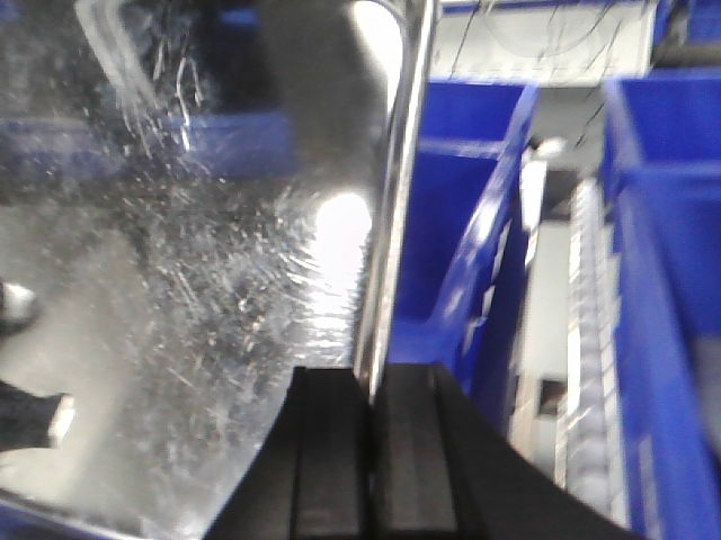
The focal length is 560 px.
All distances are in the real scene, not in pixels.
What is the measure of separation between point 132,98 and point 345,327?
121mm

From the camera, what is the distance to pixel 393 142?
0.503 ft

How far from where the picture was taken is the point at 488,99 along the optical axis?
82.1cm

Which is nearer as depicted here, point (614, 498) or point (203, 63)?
point (203, 63)

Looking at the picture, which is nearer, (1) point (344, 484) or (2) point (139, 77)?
(1) point (344, 484)

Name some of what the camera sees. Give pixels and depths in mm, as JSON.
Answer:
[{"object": "roller track", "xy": [586, 372], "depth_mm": 528}]

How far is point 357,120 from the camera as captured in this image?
0.167 meters

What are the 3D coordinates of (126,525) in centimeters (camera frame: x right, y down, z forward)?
(-6.1, 7.3, 14.7)

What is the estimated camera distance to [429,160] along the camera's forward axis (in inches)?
25.08

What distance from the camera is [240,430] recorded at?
148mm

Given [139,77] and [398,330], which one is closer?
[139,77]

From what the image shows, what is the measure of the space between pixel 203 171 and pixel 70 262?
0.192 ft

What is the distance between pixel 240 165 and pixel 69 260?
71 millimetres

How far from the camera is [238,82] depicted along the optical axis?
0.193 m

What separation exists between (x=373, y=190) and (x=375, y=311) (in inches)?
1.57

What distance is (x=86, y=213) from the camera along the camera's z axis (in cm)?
19.9

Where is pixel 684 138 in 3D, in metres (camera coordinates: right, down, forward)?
(0.474, -0.160, 0.807)

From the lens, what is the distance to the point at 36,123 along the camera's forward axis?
8.18 inches
